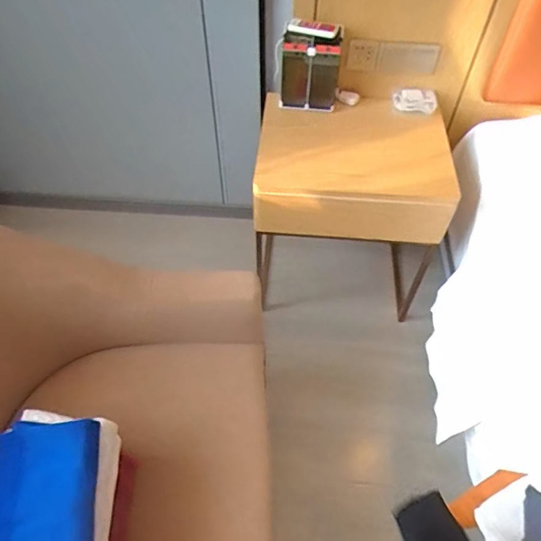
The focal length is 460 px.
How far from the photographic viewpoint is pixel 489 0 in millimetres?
1198

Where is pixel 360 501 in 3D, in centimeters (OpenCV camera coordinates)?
(26.4, 67.3, 134.8)

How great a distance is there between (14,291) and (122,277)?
0.22m

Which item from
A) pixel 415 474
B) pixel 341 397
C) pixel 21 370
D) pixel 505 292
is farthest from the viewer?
pixel 341 397

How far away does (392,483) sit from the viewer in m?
1.38

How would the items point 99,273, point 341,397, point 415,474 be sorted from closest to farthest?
point 99,273 → point 415,474 → point 341,397

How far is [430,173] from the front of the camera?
4.003ft

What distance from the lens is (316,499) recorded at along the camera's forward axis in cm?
133.1

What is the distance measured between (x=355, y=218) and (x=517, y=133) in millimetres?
563

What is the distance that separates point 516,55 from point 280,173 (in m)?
0.73

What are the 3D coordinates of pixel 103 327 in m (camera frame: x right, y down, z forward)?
(-0.377, 0.130, 1.047)

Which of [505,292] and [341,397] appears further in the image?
[341,397]

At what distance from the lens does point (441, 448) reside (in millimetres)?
1397

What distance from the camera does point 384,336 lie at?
5.401 ft

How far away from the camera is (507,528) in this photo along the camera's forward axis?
0.88 metres

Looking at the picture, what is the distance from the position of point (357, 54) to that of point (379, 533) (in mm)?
1369

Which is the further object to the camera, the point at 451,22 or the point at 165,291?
the point at 451,22

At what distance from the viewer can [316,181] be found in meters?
1.24

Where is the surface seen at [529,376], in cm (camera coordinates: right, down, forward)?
(57.7, 23.7, 103.2)

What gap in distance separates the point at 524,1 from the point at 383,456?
131.4cm

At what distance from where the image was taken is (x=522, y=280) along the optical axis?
119.3 centimetres

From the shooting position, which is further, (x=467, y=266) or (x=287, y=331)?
(x=287, y=331)

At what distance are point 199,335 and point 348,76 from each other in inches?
34.89
